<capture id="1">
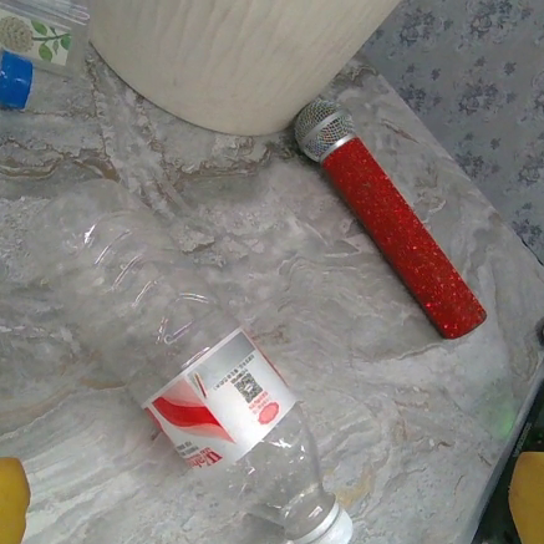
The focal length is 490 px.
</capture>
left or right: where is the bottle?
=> left
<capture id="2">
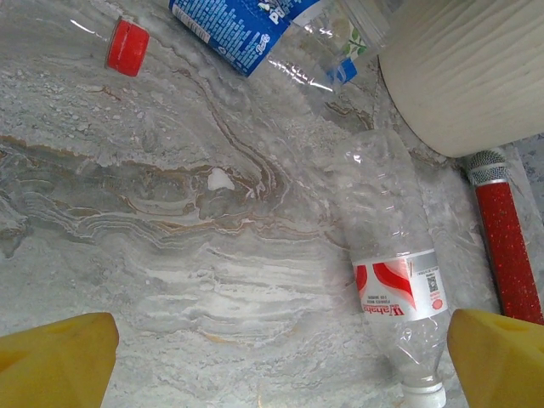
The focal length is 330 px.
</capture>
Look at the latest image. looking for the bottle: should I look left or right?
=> right
